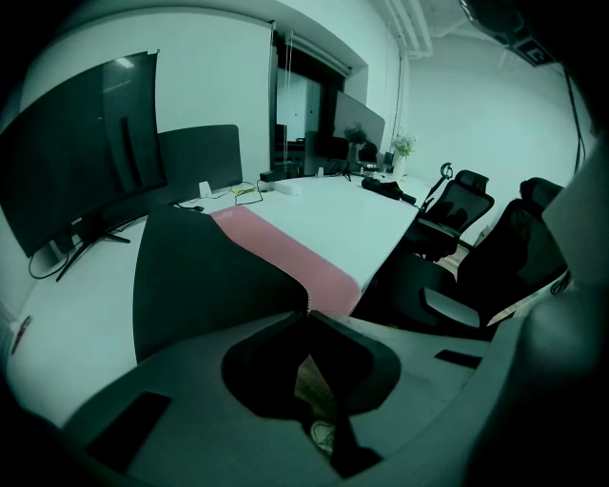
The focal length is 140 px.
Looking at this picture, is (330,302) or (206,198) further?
(206,198)

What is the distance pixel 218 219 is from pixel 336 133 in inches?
28.53

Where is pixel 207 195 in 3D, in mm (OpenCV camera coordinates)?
(-383, -185, 489)

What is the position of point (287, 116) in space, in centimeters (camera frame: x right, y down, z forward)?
(-13.4, -96.8, 89.2)

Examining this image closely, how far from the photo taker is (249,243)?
260 mm

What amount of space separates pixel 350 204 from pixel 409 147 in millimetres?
797

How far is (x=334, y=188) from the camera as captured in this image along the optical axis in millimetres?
629

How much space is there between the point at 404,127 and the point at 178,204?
3005mm

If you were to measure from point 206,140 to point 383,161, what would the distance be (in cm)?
184.1

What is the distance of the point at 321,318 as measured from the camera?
0.090 meters

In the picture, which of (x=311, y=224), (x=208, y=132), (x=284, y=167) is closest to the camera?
(x=311, y=224)

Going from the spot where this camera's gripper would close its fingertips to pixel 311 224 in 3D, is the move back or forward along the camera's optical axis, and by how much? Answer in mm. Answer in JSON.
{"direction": "forward", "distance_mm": 232}

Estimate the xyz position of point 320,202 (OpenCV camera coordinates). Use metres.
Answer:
(0.050, -0.136, 0.473)

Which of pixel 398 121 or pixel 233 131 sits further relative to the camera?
pixel 398 121

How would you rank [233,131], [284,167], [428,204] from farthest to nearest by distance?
[428,204], [284,167], [233,131]

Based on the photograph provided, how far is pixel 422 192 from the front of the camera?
91.9 centimetres

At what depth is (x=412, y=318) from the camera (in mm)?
473

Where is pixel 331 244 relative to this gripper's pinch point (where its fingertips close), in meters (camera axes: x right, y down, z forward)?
(0.044, -0.048, 0.172)

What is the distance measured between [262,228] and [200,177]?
0.392m

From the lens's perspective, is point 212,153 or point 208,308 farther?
point 212,153

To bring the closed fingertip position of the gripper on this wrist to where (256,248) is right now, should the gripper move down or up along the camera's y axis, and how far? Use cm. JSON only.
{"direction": "up", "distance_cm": 4.2}

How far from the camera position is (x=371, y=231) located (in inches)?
13.26

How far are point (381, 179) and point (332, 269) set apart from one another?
1174mm

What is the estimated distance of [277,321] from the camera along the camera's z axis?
0.273 ft

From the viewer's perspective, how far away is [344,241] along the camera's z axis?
297mm

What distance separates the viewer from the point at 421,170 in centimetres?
184.9

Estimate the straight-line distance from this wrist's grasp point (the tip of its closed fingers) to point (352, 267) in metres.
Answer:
0.144
